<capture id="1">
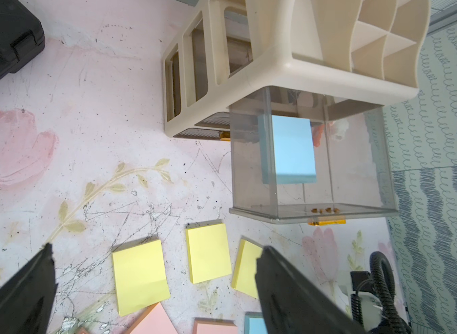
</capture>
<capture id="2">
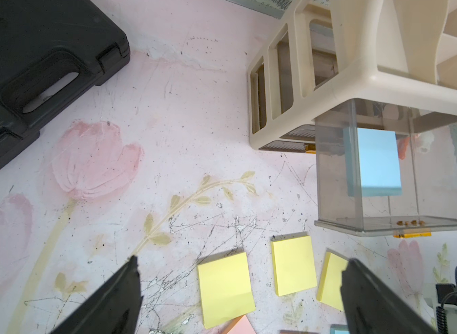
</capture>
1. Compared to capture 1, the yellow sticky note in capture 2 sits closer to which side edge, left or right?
Right
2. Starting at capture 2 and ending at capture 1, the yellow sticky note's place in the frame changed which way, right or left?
Left
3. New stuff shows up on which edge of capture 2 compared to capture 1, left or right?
Left
